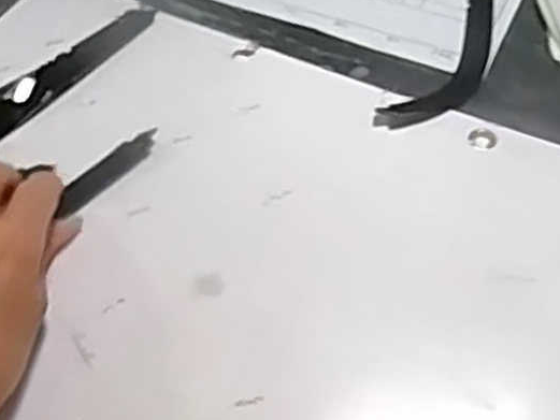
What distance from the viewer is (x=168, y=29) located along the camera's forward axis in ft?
1.807

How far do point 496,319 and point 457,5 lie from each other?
249 mm

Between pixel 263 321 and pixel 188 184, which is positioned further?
pixel 188 184

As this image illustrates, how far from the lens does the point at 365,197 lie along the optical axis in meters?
0.460

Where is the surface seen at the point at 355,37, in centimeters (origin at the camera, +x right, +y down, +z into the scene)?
(5.0, -11.1, 54.4)

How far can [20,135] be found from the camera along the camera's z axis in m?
0.499

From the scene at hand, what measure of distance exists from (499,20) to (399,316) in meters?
0.241

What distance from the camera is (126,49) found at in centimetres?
53.9

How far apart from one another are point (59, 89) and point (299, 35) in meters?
0.152

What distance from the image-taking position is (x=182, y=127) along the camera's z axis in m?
0.495

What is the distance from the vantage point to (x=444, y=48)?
1.747ft

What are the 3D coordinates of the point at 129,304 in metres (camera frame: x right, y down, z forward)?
(-0.074, 0.048, 0.424)

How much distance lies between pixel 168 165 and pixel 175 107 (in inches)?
1.79

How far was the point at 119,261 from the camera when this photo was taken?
1.440ft

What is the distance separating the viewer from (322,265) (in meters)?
0.430

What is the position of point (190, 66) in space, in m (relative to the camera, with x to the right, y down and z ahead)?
(-0.053, -0.088, 0.528)

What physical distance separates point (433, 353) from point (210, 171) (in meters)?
0.166

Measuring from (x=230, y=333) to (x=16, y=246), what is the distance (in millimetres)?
105

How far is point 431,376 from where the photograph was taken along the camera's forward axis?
38.5 cm

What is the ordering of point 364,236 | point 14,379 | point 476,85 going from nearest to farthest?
point 14,379 < point 364,236 < point 476,85

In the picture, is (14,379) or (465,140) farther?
(465,140)

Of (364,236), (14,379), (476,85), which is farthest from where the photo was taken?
(476,85)

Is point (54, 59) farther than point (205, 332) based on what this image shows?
Yes
